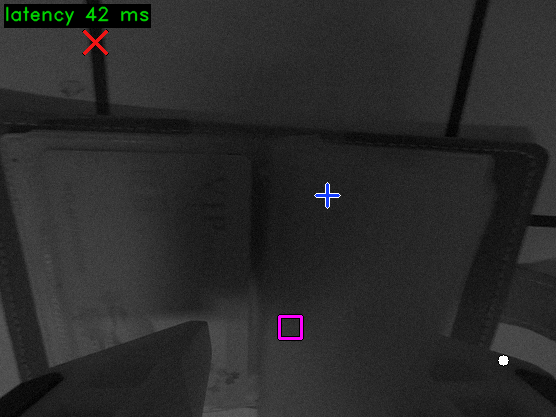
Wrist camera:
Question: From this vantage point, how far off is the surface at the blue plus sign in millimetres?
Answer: It's roughly 95 mm from the lens.

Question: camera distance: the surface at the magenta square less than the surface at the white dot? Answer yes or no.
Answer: no

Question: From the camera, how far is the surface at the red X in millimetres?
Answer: Somewhere near 90 mm.

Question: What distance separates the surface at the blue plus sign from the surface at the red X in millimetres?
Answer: I'd say 74 mm.

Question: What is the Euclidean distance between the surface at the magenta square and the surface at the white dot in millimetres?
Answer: Approximately 56 mm.

